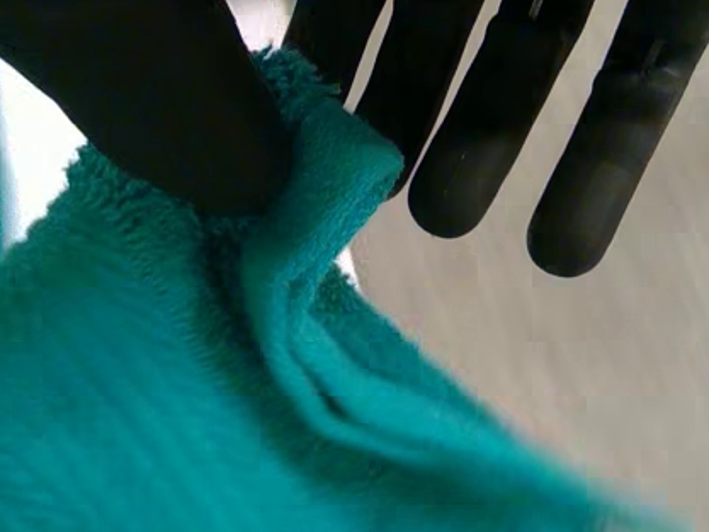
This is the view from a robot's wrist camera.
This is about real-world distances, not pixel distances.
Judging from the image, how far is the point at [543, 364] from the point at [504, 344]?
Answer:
The distance is about 4.2cm.
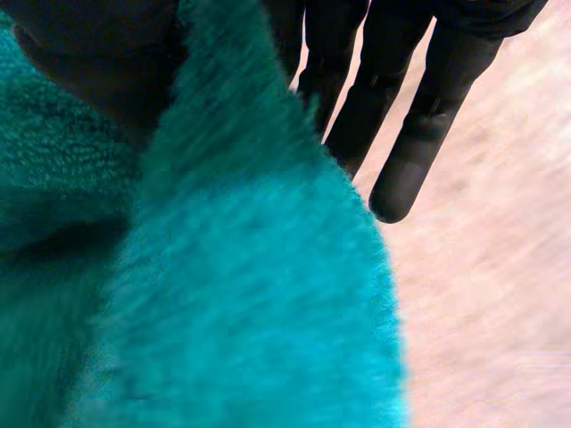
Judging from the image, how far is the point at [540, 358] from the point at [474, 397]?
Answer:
The distance is about 11.4cm.
